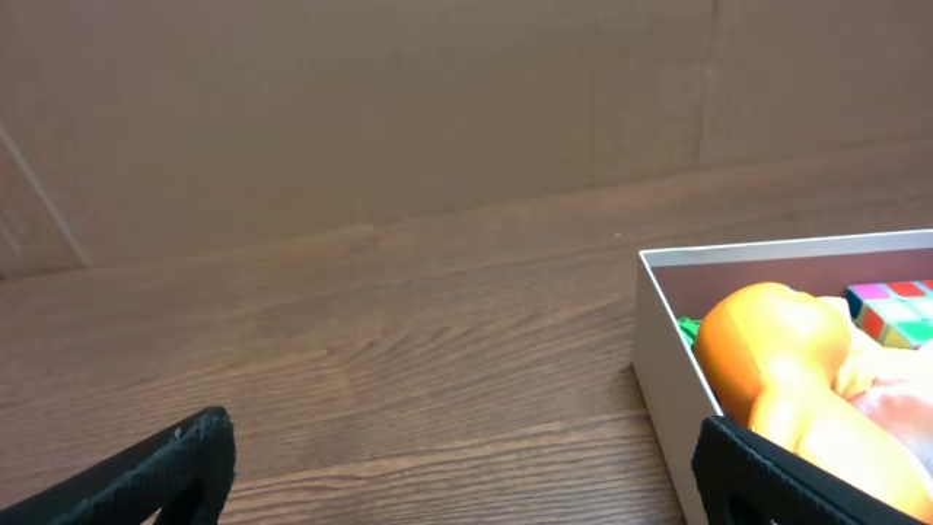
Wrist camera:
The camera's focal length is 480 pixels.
Prompt: What is the lateral distance, with direction, from the gripper tips to the colour cube seen at (889, 305), in centimetres? No need to be exact. Just the number. Count right as positive.
Response: +25

Prompt: What is the separation between the fingertips and the orange toy seen at (789, 359), in centimetres? No need to be exact. Just the number.
Response: 19

Prompt: Forward gap along the approach axis between gripper tips and the colour cube seen at (889, 305), in centimetres? No need to be exact. Just the number.
Response: 17

